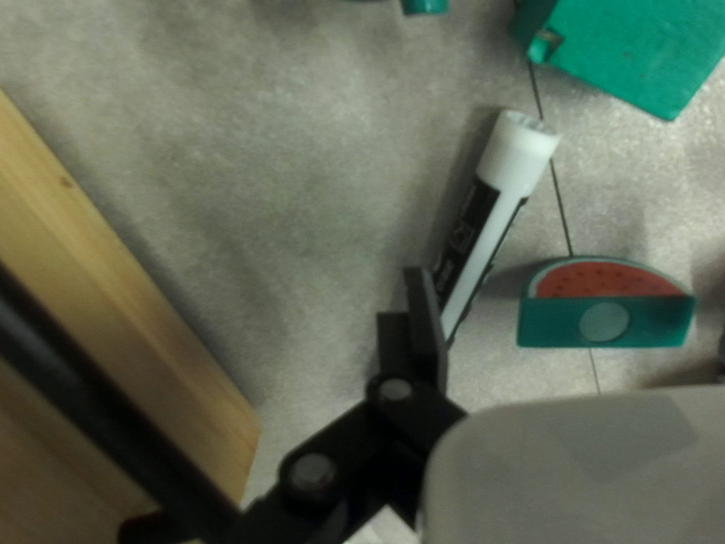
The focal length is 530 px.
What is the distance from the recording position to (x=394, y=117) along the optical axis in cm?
16.4

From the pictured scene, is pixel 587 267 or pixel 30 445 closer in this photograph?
pixel 30 445

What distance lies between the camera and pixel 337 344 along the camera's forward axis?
214mm

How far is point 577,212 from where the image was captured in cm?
17.5

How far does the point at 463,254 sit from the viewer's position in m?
0.169

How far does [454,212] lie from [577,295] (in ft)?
0.154

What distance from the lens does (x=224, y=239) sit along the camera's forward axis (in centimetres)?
19.2

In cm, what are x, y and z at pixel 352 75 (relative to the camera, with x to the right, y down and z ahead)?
(-0.3, -5.7, 15.9)

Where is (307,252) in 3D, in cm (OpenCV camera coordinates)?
(-1.9, -0.7, 19.2)

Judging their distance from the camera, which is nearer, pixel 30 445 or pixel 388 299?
pixel 30 445

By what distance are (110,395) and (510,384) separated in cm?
15.1

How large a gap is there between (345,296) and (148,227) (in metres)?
0.073

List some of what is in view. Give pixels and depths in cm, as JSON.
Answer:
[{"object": "black label", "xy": [487, 211], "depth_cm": 16.0}, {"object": "watermelon toy", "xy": [606, 322], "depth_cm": 16.6}, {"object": "green block", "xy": [648, 46], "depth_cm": 11.8}]

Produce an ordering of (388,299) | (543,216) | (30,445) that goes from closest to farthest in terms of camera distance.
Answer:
(30,445) < (543,216) < (388,299)

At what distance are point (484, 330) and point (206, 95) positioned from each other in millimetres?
125

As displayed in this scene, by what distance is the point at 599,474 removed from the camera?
0.072 metres

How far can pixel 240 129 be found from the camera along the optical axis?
171 mm

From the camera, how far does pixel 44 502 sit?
0.130m
